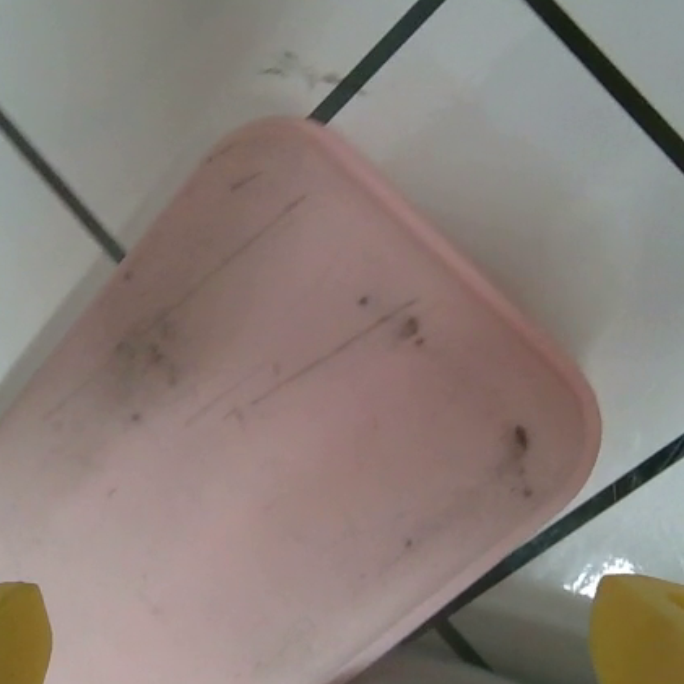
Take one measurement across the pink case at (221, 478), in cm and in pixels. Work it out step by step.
True size ≈ 8.9 cm
Edge pixels: (58, 346), (410, 631)
Size in the image = √((410 - 58)² + (631 - 346)²) = 453 px
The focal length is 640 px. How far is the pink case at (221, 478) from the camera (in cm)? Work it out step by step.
Depth = focal length × true size / size in the image = 640 × 8.9 / 453 = 12.6 cm
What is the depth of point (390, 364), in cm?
11.1
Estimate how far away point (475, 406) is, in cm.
10.9
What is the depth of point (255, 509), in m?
0.122
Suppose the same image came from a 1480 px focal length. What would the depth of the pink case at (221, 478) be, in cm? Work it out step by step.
Depth = focal length × true size / size in the image = 1480 × 8.9 / 453 = 29.1 cm
